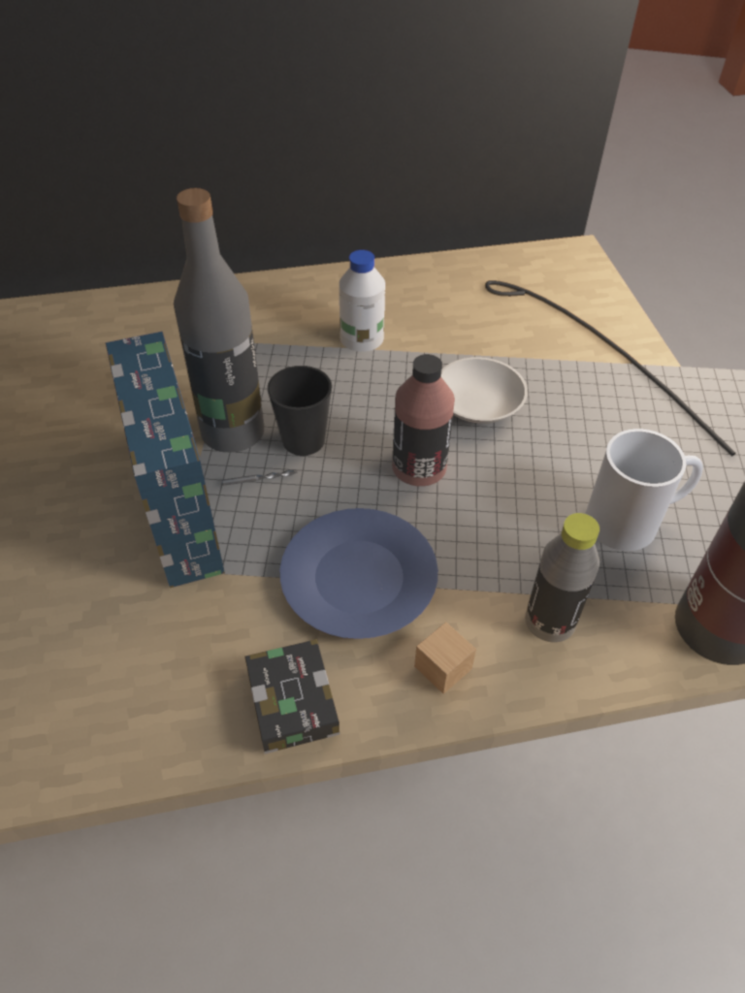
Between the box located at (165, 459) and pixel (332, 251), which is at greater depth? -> pixel (332, 251)
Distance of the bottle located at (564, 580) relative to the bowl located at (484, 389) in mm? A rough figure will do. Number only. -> 369
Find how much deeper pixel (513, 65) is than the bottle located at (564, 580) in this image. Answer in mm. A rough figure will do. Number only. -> 365
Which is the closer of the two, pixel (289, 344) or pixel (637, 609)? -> pixel (637, 609)
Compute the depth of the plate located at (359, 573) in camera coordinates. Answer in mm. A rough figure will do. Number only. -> 848
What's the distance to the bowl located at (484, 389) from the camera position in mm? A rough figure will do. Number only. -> 1029
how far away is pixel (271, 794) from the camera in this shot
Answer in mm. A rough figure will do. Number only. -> 1331
